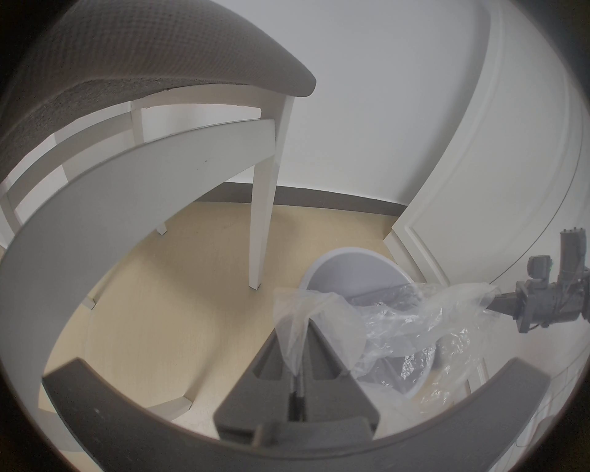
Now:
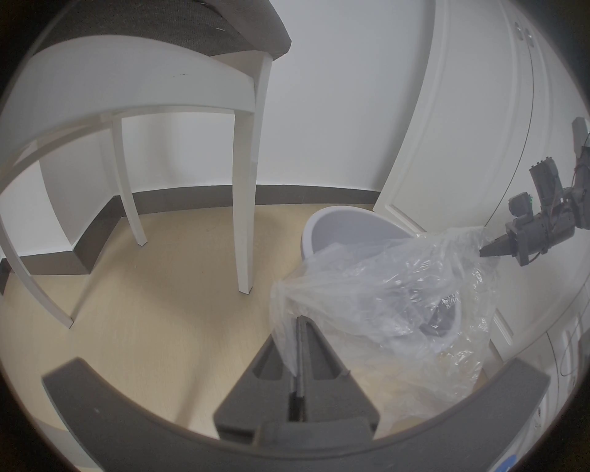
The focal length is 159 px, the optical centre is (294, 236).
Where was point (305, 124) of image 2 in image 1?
[336, 130]
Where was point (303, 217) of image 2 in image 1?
[320, 223]
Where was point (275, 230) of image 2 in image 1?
[289, 235]
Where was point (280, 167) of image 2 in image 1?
[304, 171]
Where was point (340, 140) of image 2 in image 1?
[371, 150]
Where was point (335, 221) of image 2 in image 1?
[340, 262]
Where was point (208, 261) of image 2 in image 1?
[221, 260]
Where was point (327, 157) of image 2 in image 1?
[354, 166]
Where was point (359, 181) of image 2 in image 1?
[384, 193]
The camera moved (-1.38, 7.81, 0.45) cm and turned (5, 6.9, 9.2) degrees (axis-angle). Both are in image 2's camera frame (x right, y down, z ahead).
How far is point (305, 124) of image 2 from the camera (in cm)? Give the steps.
In image 1: (336, 130)
Lens distortion: too large to triangulate
Estimated depth ≈ 52.7 cm
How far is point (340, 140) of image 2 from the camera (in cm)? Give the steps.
In image 1: (371, 150)
Lens distortion: too large to triangulate
Estimated depth ≈ 61.7 cm
